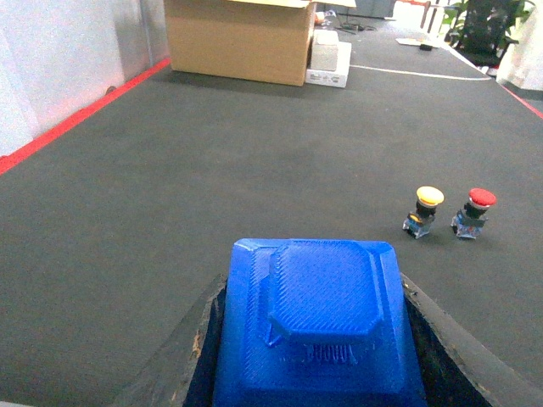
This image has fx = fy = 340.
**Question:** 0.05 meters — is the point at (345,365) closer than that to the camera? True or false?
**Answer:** false

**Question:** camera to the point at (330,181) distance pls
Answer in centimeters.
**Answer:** 68.1 centimeters

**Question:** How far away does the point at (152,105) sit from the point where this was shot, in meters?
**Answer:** 0.934 meters

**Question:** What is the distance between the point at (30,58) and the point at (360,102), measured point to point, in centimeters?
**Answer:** 86.5 centimeters

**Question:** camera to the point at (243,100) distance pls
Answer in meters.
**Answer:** 1.008 meters

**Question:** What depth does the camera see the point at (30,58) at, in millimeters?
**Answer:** 743 millimeters

